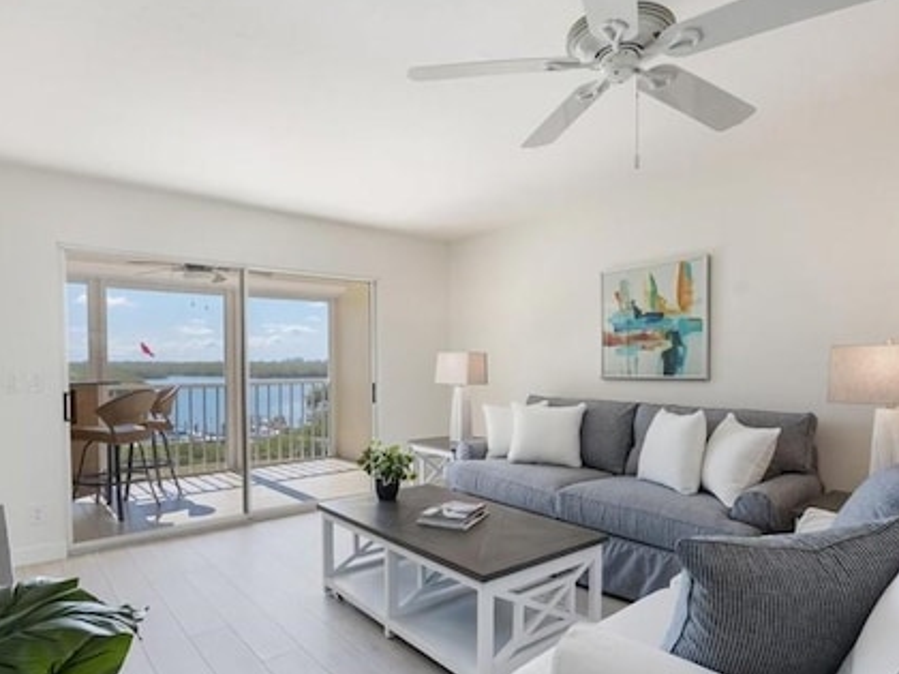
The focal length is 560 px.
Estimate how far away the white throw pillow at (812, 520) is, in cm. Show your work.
Opposite edges: (795, 521), (837, 515)
Physical size ≈ 16.7 cm
Size in the image = √((837 - 795)² + (521 - 515)²) = 42 px
Distance from the camera = focal length × physical size / size in the image = 560 × 16.7 / 42 = 222.7 cm
